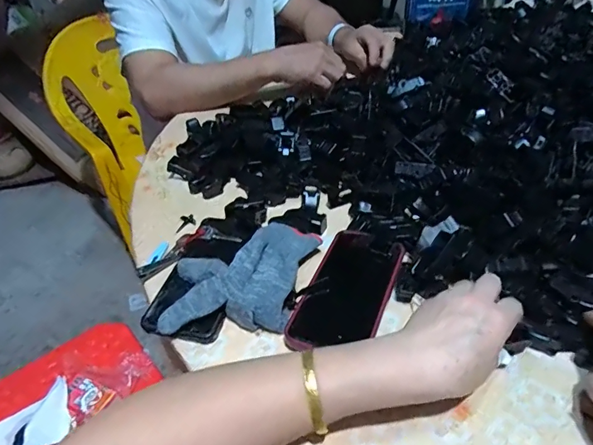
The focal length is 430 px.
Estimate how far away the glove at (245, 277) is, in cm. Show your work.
Edges: (157, 330), (320, 237)
Real size ≈ 18.9 cm
Size in pixels = sqrt((320 - 157)^2 + (330 - 237)^2) = 188 px
Distance = focal length * real size / size in pixels = 430 * 18.9 / 188 = 43.2 cm
